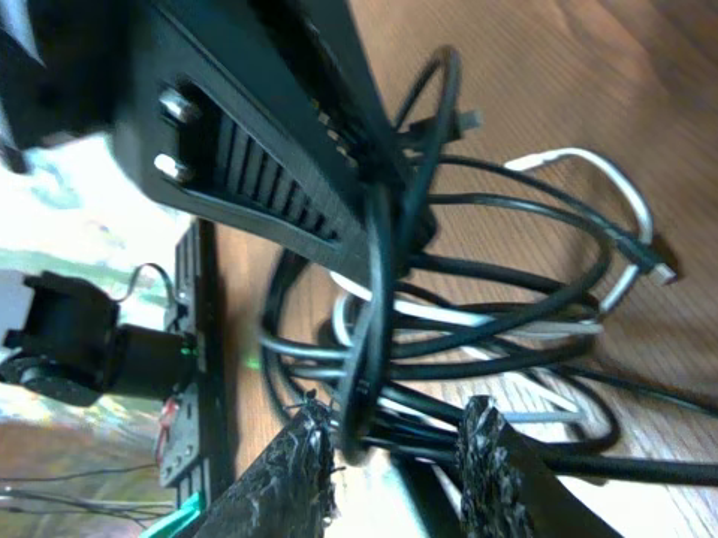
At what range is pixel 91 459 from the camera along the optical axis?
4.745 feet

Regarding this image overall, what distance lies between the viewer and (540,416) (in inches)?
8.29

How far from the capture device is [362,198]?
0.111 meters

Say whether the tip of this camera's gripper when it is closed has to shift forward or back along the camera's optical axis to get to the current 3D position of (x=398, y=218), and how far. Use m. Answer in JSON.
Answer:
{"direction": "forward", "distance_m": 0.017}

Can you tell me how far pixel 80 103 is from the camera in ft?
0.379

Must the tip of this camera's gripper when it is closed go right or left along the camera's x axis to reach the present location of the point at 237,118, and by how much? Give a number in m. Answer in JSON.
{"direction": "left", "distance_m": 0.031}

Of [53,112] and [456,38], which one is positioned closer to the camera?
[53,112]

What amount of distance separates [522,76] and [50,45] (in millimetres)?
254

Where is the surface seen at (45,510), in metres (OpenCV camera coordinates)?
(-0.801, 0.620, 1.285)

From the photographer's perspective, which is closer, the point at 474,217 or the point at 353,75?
the point at 353,75

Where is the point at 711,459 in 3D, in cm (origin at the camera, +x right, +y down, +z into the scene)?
(12.2, 6.6, 16.0)

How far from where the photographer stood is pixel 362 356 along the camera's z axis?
3.90 inches

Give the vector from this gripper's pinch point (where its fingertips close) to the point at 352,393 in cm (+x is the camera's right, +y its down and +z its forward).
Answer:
(-0.6, -0.9, 0.5)

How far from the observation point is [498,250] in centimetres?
25.8

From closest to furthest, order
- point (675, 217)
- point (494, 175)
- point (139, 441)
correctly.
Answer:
1. point (675, 217)
2. point (494, 175)
3. point (139, 441)

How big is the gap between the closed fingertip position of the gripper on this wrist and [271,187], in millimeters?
65

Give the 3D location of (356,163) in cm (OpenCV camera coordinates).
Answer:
(0.0, -2.5, 11.5)

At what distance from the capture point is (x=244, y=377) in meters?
0.424

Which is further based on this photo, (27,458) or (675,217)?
(27,458)

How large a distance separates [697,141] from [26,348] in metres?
0.420

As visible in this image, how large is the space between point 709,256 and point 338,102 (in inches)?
6.23

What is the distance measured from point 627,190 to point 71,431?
65.05 inches

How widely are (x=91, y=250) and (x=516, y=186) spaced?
1.009m

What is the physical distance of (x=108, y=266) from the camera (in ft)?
3.556

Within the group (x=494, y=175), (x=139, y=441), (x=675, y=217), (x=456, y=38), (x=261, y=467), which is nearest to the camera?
(x=261, y=467)

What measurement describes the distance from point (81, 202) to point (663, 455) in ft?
3.369

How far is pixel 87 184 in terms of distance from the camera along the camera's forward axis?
0.926m
